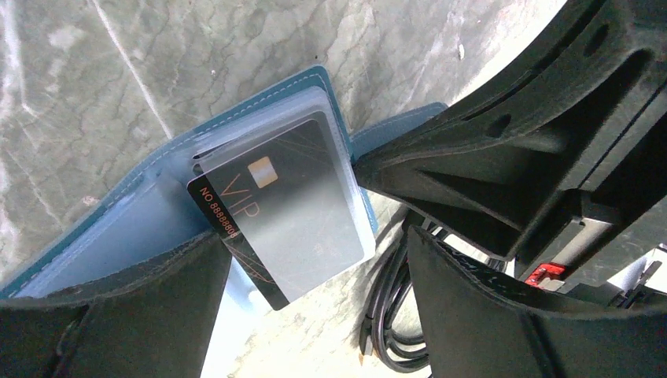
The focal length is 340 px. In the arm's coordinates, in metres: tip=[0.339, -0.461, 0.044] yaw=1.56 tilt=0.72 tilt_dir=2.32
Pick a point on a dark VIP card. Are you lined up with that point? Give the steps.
Dark VIP card: pixel (283, 224)
Going straight down, the gripper lands at: (309, 222)
Error right in the picture ≈ -0.012 m
Error up in the picture ≈ 0.003 m
Picture right, in the arm's axes = (cos(yaw), sin(yaw)) = (cos(1.56), sin(1.56)) = (0.011, 1.000)
Picture up, in the arm's axes = (-sin(yaw), cos(yaw)) = (-1.000, 0.011)
Move = error right × picture right + error up × picture up = -0.012 × (0.011, 1.000) + 0.003 × (-1.000, 0.011) = (-0.003, -0.012) m
Goal = tip + move = (0.339, -0.461) + (-0.003, -0.012) = (0.336, -0.473) m
Length of the move = √((-0.003)² + (-0.012)²) = 0.012 m
Lined up (within 0.02 m)? 0.012 < 0.02, so yes
